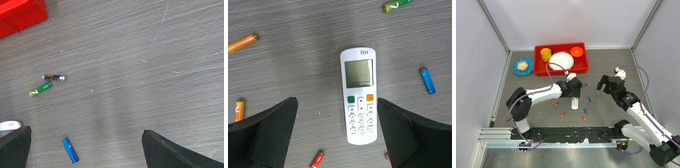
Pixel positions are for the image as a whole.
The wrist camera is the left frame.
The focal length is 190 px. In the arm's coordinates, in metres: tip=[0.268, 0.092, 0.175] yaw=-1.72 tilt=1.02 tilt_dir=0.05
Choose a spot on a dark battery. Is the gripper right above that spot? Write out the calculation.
Dark battery: pixel (54, 77)
Where the gripper would land: (120, 131)
Error right in the image: about -0.108 m
Error up in the image: about 0.090 m
Image right, in the arm's axes = (cos(yaw), sin(yaw)) = (cos(-1.72), sin(-1.72)) = (-0.149, -0.989)
Image up, in the arm's axes = (-sin(yaw), cos(yaw)) = (0.989, -0.149)
Move = error right * image right + error up * image up = -0.108 * (-0.149, -0.989) + 0.090 * (0.989, -0.149) = (0.105, 0.093) m
Goal = tip + move = (0.268, 0.092) + (0.105, 0.093) = (0.373, 0.185) m
Length of the move = sqrt(0.105^2 + 0.093^2) = 0.140 m
Lined up (within 0.02 m)? 0.140 >= 0.02, so no
